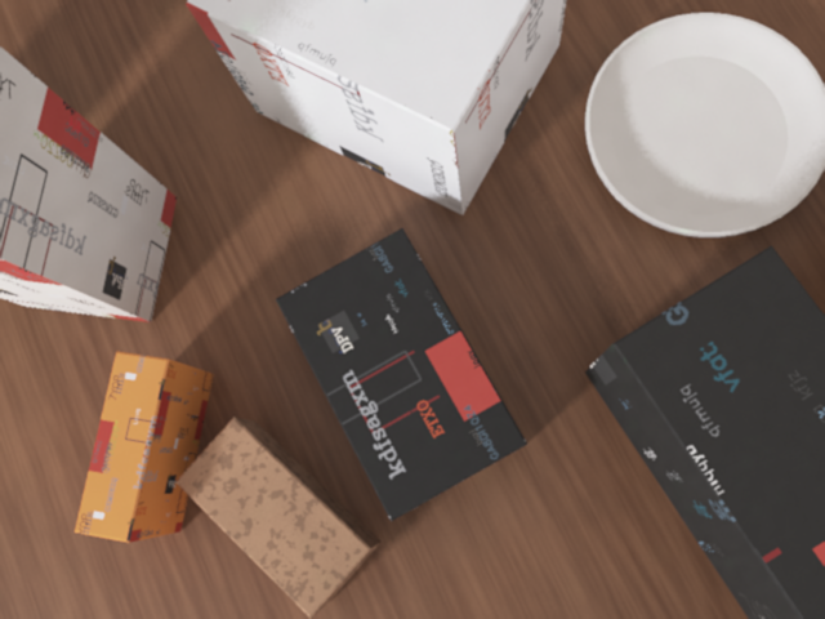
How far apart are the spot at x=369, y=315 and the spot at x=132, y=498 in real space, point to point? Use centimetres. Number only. 11.6
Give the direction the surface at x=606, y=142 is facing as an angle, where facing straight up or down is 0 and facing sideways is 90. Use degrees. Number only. 27
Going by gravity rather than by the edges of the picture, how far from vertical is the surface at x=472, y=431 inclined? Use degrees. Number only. 90
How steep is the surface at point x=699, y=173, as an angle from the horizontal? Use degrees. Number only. 0
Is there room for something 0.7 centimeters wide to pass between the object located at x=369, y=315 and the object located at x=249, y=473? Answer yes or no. Yes.
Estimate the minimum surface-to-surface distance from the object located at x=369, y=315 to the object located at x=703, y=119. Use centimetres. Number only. 8.8
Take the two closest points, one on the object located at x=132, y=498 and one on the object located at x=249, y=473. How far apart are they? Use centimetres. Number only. 0.5
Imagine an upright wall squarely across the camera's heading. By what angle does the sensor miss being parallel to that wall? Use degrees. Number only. 77
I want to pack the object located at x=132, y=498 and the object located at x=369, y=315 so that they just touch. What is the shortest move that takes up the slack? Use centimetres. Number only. 4.6
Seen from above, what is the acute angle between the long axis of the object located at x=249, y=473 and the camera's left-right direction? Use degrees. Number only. 42
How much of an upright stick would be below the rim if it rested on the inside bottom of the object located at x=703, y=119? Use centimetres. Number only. 1.4
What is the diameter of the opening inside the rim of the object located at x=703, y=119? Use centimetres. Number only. 10.2
